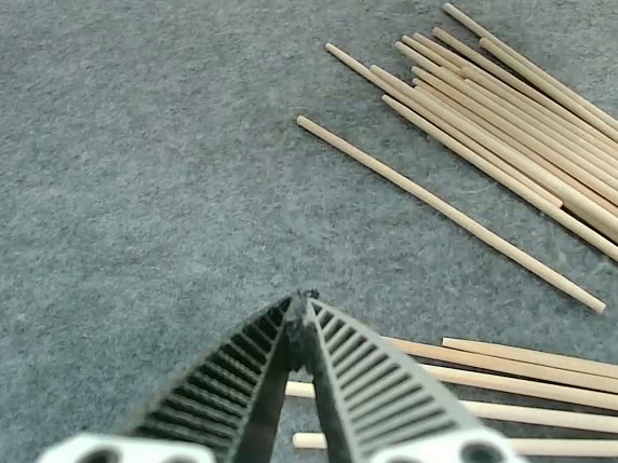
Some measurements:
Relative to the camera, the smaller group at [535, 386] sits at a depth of 19.5 centimetres.
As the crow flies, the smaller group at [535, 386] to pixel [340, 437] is 14.2 centimetres.
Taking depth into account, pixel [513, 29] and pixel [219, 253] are 26.0 centimetres apart.
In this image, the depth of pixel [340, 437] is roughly 8.5 centimetres.
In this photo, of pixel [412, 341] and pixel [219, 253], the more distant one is pixel [219, 253].
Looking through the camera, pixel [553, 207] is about 24.3 centimetres away.
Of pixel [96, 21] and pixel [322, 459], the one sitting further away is pixel [96, 21].
